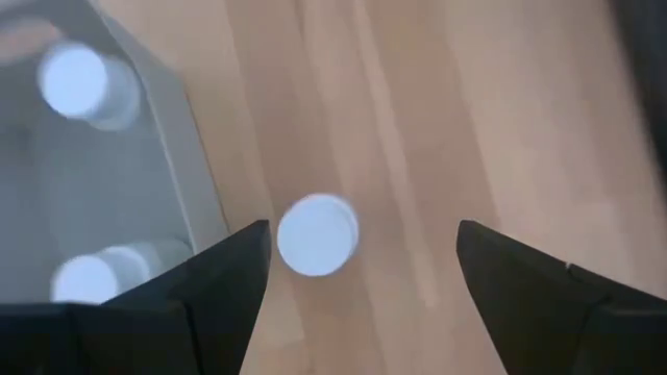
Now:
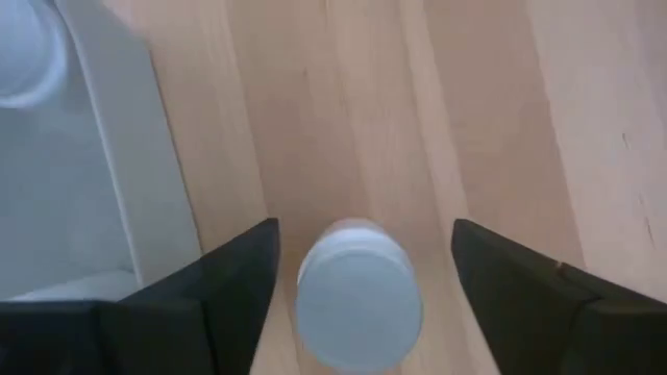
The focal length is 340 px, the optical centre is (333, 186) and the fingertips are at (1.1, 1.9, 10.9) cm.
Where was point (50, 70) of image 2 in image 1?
[129, 103]
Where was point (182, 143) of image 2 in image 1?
[211, 152]
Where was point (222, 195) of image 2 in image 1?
[240, 193]
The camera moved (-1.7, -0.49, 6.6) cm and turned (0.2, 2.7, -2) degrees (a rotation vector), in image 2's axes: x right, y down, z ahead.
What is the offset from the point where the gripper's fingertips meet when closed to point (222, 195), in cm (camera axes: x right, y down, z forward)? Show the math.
In image 1: (240, 193)
Lens distortion: small
With the camera's turn undone = (240, 193) rotated by (-0.2, -2.7, 2) degrees = (222, 191)
Disparity in y = 191 - 195 = -4 px, too small to triangulate
Estimated depth ≈ 16.9 cm
Right of the camera = (x - centre x) × depth / focal length = (222 - 333) × 16.9 / 340 = -5.5 cm
Down from the camera = (y - centre y) × depth / focal length = (195 - 186) × 16.9 / 340 = 0.4 cm
Offset = (right, down, depth) - fingertips = (-5.5, 0.4, 16.9) - (1.1, 1.9, 10.9) = (-6.6, -1.5, 6.0) cm
Between the fingers? no
